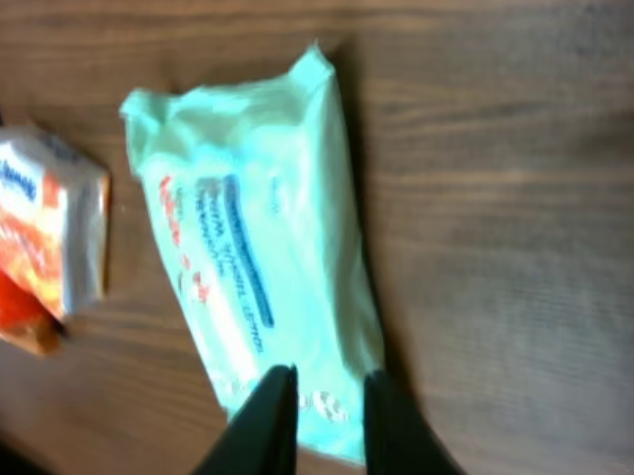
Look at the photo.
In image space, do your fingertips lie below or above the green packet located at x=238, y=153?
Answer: below
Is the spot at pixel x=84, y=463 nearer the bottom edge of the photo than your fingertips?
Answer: yes
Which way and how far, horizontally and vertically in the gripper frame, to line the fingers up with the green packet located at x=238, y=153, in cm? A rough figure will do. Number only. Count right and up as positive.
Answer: [-3, 3]
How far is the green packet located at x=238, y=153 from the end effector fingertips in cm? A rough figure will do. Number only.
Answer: 7
